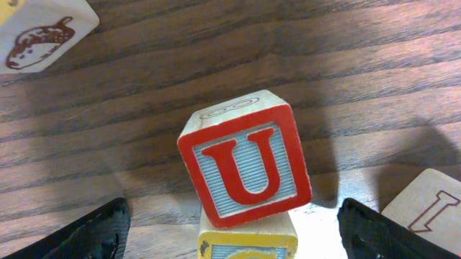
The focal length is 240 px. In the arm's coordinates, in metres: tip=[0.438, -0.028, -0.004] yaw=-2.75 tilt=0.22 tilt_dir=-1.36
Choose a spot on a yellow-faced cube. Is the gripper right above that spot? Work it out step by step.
Yellow-faced cube: pixel (248, 244)
Spot straight below the gripper: (229, 206)
Error right in the image ≈ 0.005 m
Error up in the image ≈ 0.007 m (as if seen from straight overhead; perspective puts the point's pixel below the landing spot)
Image right, in the arm's axes = (cos(yaw), sin(yaw)) = (cos(-2.75), sin(-2.75)) = (-0.924, -0.382)
Image up, in the arm's axes = (-sin(yaw), cos(yaw)) = (0.382, -0.924)
Move = error right × image right + error up × image up = 0.005 × (-0.924, -0.382) + 0.007 × (0.382, -0.924) = (-0.002, -0.008) m
New position = tip + move = (0.438, -0.028) + (-0.002, -0.008) = (0.436, -0.036) m
Length of the move = √((-0.002)² + (-0.008)²) = 0.008 m
Lined up (within 0.02 m)? 0.008 < 0.02, so yes
